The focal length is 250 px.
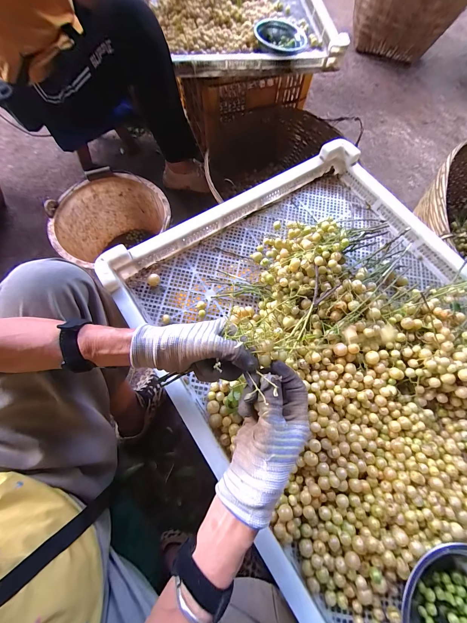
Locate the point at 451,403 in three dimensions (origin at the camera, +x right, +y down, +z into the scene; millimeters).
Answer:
(363, 153, 418)

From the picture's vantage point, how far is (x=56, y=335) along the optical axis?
29.6cm

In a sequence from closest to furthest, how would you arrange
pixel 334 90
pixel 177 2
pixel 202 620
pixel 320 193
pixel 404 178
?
1. pixel 202 620
2. pixel 320 193
3. pixel 177 2
4. pixel 404 178
5. pixel 334 90

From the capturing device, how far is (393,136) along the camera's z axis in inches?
47.38

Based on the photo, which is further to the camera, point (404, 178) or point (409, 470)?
point (404, 178)

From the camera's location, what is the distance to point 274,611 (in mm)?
380

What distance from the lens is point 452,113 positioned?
1.274m

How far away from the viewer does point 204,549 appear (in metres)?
0.255

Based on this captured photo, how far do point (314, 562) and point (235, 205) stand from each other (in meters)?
0.584

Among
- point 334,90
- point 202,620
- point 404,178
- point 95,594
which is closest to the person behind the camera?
point 202,620

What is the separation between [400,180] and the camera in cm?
108.3

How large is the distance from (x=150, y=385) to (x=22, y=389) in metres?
0.326

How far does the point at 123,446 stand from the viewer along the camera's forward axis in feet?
2.152

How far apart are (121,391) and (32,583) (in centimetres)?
29.5

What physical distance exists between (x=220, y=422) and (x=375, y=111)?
1.635 meters

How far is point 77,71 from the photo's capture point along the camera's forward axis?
26.23 inches

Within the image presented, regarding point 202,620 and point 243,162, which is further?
point 243,162

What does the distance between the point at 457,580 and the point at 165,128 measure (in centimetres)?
156.4

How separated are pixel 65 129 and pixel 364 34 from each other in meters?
1.645

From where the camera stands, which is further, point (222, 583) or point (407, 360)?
point (407, 360)

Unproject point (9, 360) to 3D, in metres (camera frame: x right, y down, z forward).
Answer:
(-0.264, 0.058, 0.297)

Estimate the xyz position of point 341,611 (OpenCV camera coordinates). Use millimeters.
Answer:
(141, 393, 330)

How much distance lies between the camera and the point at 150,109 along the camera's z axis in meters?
1.037
